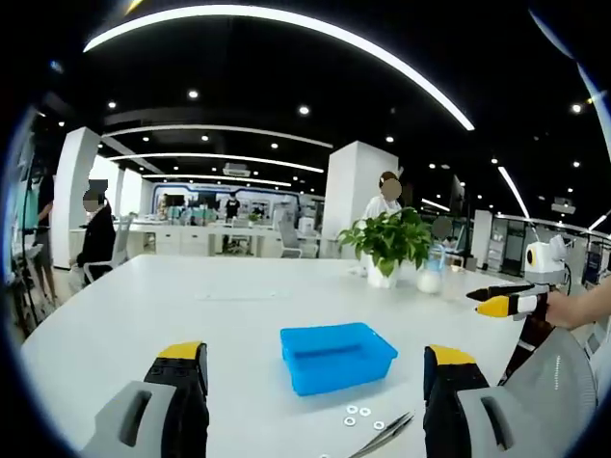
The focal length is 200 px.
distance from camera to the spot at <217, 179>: 5.07 m
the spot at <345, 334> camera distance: 0.34 m
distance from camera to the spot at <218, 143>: 4.01 m
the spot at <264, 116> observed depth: 2.97 m
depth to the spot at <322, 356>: 0.31 m
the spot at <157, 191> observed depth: 4.80 m
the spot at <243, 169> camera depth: 5.07 m
